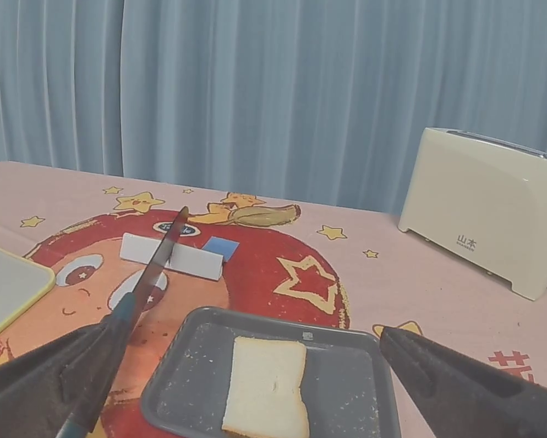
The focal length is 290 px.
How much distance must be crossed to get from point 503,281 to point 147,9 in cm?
120.6

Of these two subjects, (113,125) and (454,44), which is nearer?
(454,44)

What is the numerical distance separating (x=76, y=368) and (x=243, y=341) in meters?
0.15

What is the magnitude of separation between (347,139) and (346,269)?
0.69 meters

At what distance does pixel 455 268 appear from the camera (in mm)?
338

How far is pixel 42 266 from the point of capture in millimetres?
248

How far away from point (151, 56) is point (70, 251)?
88.3 centimetres

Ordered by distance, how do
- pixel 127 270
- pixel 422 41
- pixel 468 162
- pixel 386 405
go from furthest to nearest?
pixel 422 41 → pixel 468 162 → pixel 127 270 → pixel 386 405

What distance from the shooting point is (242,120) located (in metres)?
0.94

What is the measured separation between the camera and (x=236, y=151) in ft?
3.24

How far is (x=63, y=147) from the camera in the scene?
1.08 meters

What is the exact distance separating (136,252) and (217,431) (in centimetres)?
20.2

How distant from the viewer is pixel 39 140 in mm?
1101

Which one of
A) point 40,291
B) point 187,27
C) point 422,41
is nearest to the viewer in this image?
point 40,291

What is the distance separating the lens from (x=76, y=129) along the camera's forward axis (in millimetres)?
1007

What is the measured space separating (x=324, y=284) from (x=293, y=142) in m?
0.72

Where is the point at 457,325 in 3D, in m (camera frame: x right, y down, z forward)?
(0.179, 0.105, 0.248)

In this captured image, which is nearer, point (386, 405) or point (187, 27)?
point (386, 405)

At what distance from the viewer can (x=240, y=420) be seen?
0.484 ft

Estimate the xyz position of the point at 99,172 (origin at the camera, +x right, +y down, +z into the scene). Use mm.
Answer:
(-746, -191, 1090)

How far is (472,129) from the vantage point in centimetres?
84.8

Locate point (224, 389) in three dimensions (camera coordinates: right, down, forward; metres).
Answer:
(-0.031, 0.115, 0.177)

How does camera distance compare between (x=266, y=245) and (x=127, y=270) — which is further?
(x=266, y=245)
